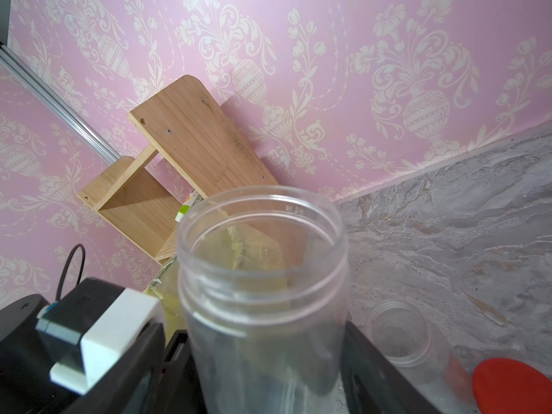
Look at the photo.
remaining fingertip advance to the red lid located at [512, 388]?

About 2.8 inches along the axis.

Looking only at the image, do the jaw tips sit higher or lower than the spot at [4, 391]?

In the image, the jaw tips appear higher than the spot at [4, 391].

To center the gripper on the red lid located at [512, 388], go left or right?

I'd say right.

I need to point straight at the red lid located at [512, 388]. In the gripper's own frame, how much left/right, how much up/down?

Go 10.6 inches to the right and 6.9 inches down.

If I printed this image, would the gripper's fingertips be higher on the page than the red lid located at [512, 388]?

Yes.

